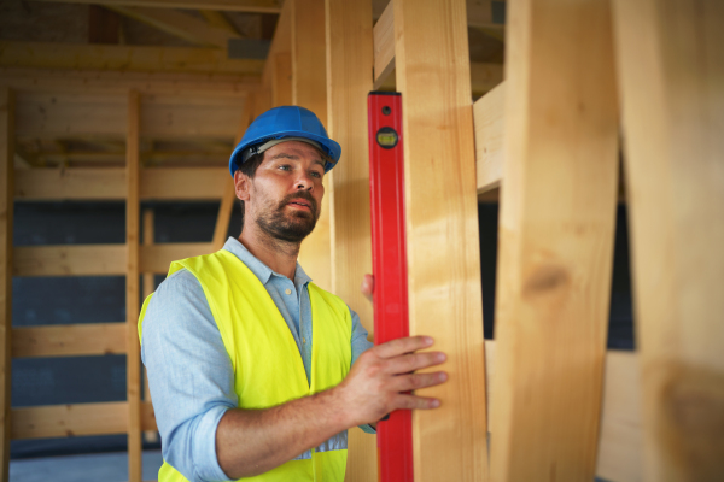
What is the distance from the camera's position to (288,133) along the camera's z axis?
1.53m

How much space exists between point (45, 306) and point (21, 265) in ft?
8.74

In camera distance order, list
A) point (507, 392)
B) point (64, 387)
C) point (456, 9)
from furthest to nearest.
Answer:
point (64, 387), point (456, 9), point (507, 392)

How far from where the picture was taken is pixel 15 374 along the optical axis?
5371mm

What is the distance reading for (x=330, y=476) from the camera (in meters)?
1.41

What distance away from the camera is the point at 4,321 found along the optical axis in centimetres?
305

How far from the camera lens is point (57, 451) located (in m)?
4.77

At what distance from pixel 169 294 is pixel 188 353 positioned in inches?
7.0

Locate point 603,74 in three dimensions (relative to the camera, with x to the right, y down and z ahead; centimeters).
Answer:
(29, -20, 62)

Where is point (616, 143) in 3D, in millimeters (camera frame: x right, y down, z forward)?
(308, -118, 630)

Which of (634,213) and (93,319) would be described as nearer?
(634,213)

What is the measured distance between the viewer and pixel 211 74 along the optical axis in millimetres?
3293

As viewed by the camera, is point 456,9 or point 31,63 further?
point 31,63

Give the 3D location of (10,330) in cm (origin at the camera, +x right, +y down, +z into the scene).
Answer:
(-210, 54, 310)

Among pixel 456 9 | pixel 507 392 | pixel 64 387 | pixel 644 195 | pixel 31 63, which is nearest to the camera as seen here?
pixel 644 195

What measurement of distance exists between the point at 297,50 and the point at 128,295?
2.04 m

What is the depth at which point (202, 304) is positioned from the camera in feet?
4.08

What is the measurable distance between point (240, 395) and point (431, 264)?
614 mm

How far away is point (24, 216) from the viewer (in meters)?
5.68

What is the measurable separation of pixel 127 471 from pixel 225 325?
3.97m

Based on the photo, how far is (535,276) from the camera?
0.62 meters

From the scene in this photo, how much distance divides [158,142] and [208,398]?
15.8 ft

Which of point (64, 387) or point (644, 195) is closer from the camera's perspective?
point (644, 195)
